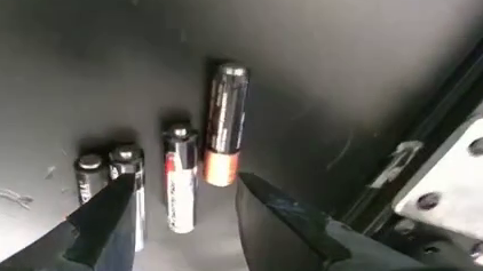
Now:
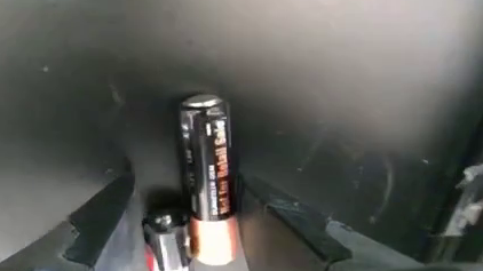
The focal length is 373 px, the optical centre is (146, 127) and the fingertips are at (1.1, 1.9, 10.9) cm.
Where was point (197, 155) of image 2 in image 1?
[221, 107]
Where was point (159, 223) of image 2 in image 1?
[177, 134]
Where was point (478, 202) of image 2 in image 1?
[399, 167]
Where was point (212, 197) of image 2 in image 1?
[226, 138]
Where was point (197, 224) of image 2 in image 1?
[209, 154]
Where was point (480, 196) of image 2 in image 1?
[401, 163]
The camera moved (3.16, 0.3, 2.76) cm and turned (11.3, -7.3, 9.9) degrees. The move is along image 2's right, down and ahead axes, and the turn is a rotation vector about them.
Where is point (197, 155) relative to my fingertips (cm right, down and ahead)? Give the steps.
Same point in image 1: (221, 107)
Lens distortion: small
Corrected for the turn = (221, 107) rotated by (-11.3, 7.3, -9.9) degrees = (274, 164)
Disparity in x = 274 - 197 = 77 px
Pixels from centre = 274 - 146 = 128 px
Depth = (focal length * move right - pixels from centre * move ahead) / disparity = (373 * 3.16 - 128 * 2.76) / 77 = (1178.68 - 353.28) / 77 = 825.4 / 77 = 10.7 cm
Right of the camera = (x - centre x) * depth / focal length = (197 - 146) * 10.7 / 373 = 1.5 cm
Down from the camera = (y - centre y) * depth / focal length = (155 - 127) * 10.7 / 373 = 0.8 cm
Offset = (right, down, depth) - fingertips = (1.5, 0.8, 10.7) - (1.1, 1.9, 10.9) = (0.4, -1.1, -0.2) cm
If I closed now, would that point be between the fingertips? maybe
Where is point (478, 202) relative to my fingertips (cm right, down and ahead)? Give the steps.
Same point in image 1: (399, 167)
Lens distortion: small
Corrected for the turn = (399, 167) rotated by (-11.3, 7.3, -9.9) degrees = (496, 196)
Disparity in x = 496 - 478 = 18 px
Pixels from centre = 496 - 146 = 350 px
Depth = (focal length * move right - pixels from centre * move ahead) / disparity = (373 * 3.16 - 350 * 2.76) / 18 = (1178.68 - 966) / 18 = 212.68 / 18 = 11.8 cm
Right of the camera: about 10.7 cm
Down from the camera: about 2.4 cm
Offset = (right, down, depth) - fingertips = (10.7, 2.4, 11.8) - (1.1, 1.9, 10.9) = (9.6, 0.5, 0.9) cm
If I closed now, would that point be between the fingertips? no
